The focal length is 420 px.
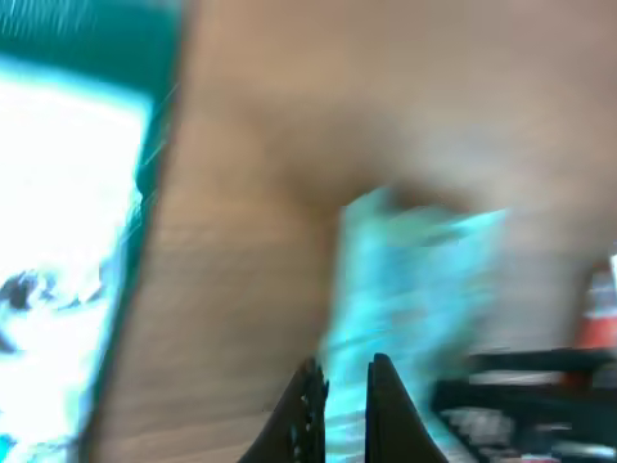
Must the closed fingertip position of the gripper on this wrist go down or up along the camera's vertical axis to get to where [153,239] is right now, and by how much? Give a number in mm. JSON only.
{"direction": "up", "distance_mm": 31}

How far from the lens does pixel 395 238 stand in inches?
7.69

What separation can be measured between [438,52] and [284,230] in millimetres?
116

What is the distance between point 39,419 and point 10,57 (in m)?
0.120

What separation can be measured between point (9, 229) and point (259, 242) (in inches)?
3.31

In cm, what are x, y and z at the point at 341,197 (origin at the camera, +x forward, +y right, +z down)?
(19.2, 1.5, -1.6)

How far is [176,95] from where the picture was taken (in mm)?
159

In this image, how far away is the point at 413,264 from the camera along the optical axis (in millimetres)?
194

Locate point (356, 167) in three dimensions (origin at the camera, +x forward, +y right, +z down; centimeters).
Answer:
(19.3, 2.3, -2.9)

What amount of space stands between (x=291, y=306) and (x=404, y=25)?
140 millimetres

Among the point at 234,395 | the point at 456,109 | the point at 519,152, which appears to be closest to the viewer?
the point at 234,395

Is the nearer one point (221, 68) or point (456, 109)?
point (221, 68)

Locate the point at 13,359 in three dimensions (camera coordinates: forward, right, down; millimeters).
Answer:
(146, -97, 42)

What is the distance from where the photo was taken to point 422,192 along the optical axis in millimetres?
209

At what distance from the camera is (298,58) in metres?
0.174

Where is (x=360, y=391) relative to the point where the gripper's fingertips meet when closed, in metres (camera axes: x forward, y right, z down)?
(0.094, 0.016, 0.039)

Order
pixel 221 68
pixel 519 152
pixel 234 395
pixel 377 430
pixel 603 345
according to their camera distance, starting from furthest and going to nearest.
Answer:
pixel 603 345
pixel 519 152
pixel 234 395
pixel 221 68
pixel 377 430

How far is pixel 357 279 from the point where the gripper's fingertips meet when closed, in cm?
10.0

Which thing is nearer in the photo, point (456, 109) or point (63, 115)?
point (63, 115)

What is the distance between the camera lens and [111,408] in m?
0.169

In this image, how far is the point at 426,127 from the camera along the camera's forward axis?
204 mm

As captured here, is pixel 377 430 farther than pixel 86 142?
No

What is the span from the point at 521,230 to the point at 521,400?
0.120m

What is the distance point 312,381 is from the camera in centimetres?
8.2

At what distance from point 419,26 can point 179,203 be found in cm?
13.7

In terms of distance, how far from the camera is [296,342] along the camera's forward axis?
19.5 cm

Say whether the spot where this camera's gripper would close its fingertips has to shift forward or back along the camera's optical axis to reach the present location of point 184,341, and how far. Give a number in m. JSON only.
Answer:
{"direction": "forward", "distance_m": 0.080}
